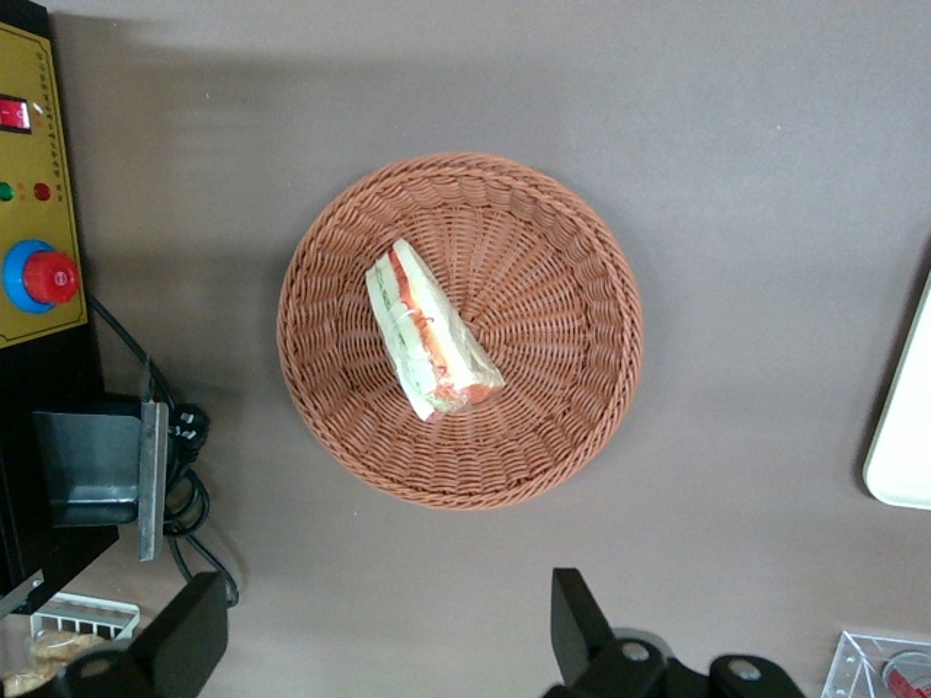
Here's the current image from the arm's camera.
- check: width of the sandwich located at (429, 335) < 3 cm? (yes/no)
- No.
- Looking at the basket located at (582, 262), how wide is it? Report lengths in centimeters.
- Approximately 29 cm.
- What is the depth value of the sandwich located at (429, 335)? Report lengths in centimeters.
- Approximately 40 cm.
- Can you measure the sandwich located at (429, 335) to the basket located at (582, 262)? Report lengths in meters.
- Approximately 0.14 m.
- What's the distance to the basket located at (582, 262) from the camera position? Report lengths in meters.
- Approximately 0.46 m.
